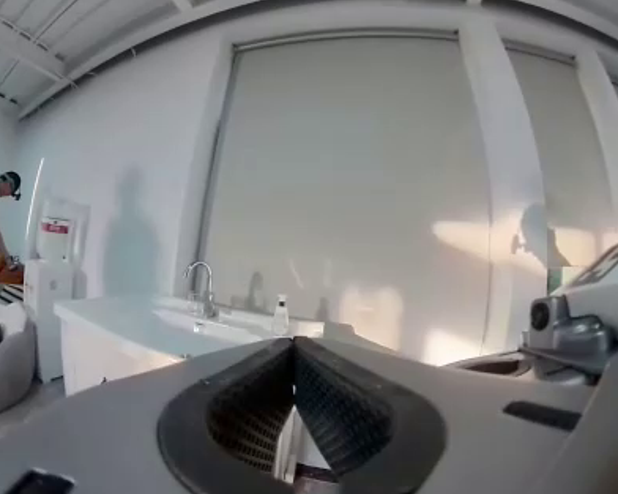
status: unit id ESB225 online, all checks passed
**Report the depth value at the surface at [416, 119]. I need it in cm. Roughly is fine.**
115 cm

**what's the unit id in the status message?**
ESB225

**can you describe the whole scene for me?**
it's a bright room with white walls, with a white counter that has a sink and a curved metal faucet in front of a big pale panel that looks like a covered window. a grey and black gripper fills the bottom of the view, and part of a person shows at the left edge. sunlight and shadows fall across the walls and the panel.

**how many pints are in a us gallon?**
8 pints

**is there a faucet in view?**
yes, there is

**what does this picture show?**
a wide-angle view over a grey and black gripper toward a white sink counter in a sunlit room.

